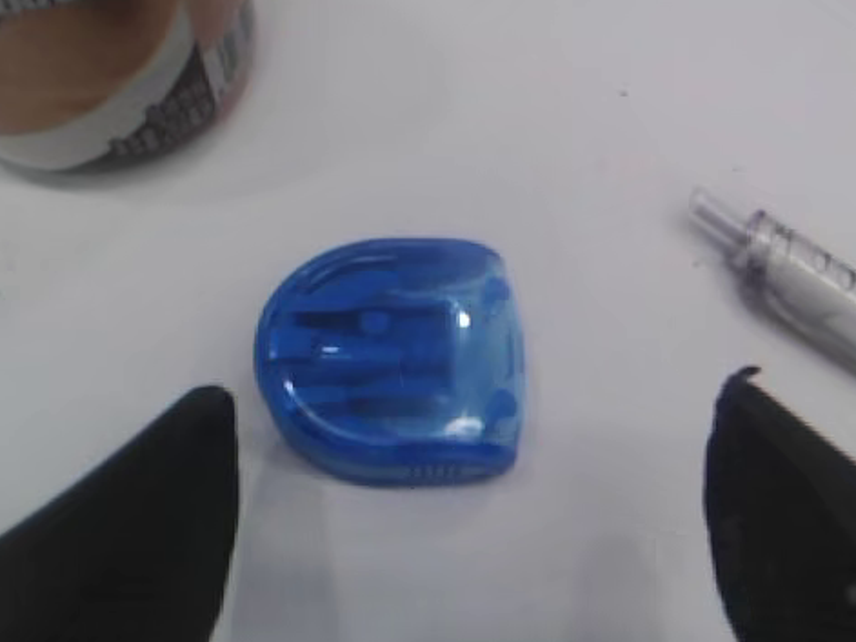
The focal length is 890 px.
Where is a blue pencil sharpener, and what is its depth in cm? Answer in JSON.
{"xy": [389, 350], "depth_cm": 13.4}
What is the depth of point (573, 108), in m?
0.176
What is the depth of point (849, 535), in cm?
8.2
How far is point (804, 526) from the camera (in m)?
0.091
